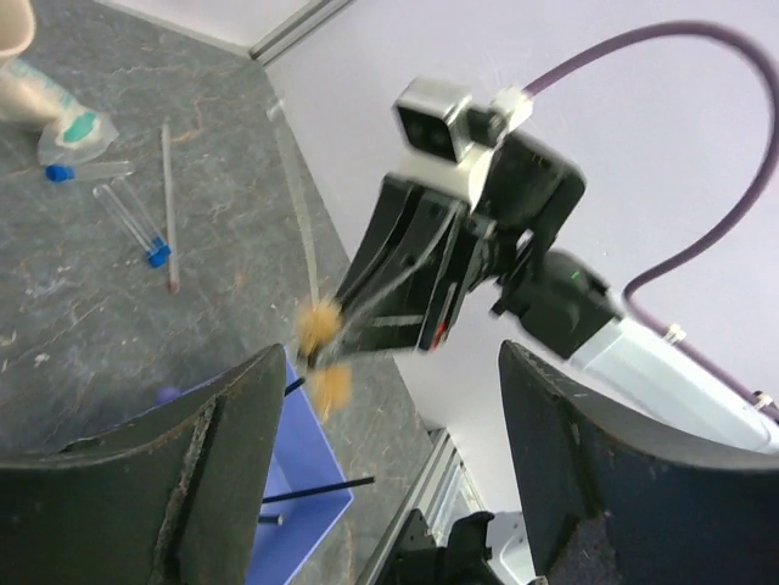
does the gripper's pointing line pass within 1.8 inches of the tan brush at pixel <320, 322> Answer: no
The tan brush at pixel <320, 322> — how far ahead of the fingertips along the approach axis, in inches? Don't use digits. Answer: three inches
